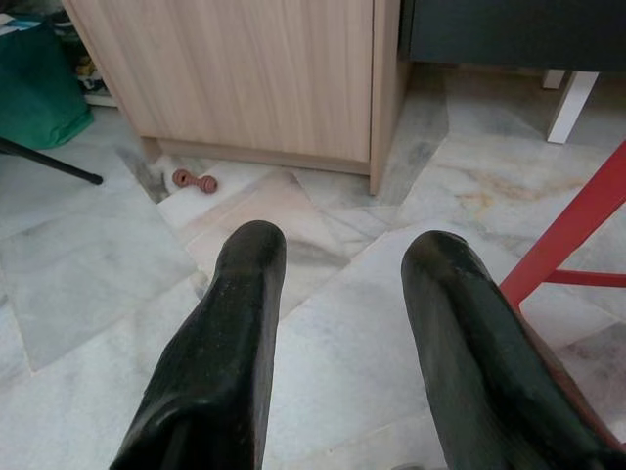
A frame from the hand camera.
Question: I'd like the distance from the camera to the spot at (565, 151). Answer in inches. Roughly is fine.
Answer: Approx. 36 in.

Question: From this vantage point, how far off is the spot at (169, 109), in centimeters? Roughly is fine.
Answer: Approx. 84 cm.

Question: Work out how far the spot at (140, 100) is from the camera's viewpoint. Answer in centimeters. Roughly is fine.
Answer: Approx. 84 cm.

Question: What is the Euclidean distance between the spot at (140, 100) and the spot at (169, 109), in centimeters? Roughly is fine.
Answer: Approx. 7 cm.

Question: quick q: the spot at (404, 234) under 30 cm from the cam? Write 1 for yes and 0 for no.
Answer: 0

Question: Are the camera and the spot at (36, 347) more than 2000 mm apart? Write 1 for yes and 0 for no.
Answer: 0

